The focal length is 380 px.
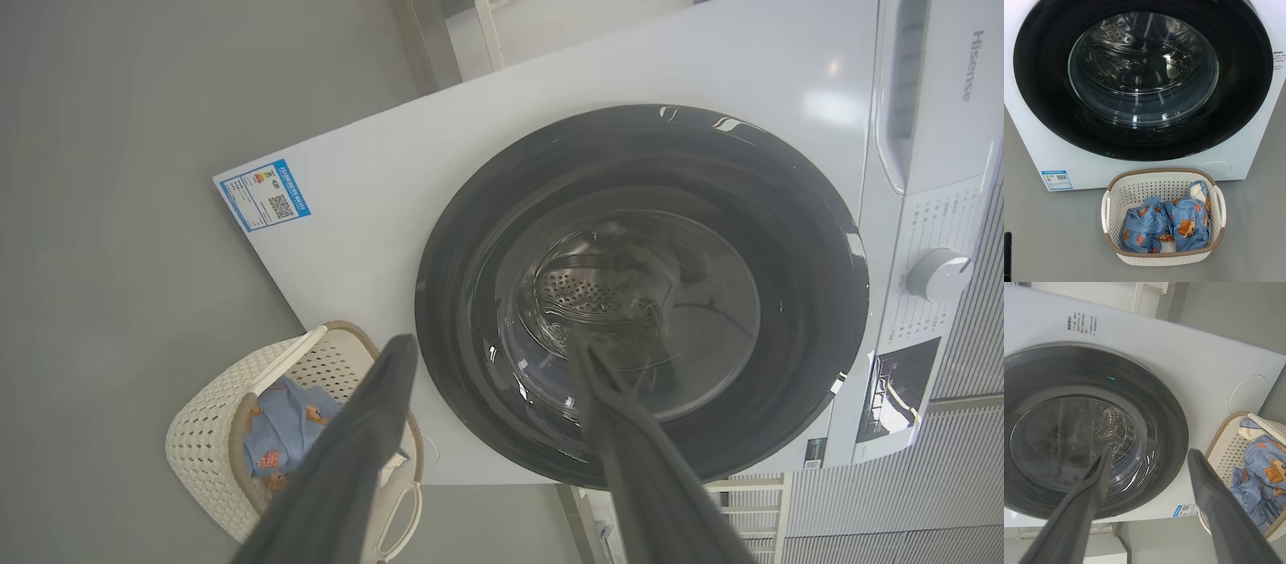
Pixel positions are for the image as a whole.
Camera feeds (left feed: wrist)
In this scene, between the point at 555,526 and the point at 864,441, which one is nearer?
the point at 864,441

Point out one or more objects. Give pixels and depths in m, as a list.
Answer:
- basket (203, 455): 0.342 m

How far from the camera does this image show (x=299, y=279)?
50.5 centimetres

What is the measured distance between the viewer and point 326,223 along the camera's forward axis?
0.455 meters

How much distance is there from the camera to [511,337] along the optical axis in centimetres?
51.7

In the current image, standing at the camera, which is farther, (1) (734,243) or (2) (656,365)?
(2) (656,365)

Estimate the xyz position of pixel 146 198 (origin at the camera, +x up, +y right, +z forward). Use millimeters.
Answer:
(113, -387, 403)

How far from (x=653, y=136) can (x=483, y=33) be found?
2.825 feet

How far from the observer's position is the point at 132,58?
0.404 meters

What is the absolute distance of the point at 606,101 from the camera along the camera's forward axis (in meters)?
0.341

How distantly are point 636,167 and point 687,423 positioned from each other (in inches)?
13.02

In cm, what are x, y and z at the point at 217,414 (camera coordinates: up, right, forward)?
(-10.5, -27.0, 35.7)

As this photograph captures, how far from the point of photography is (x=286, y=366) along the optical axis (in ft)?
1.207

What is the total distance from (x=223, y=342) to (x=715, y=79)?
0.591m

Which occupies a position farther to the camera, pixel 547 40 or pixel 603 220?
pixel 547 40

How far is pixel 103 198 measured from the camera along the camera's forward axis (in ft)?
1.195

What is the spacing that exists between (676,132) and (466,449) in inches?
21.08

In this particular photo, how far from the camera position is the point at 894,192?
0.346m
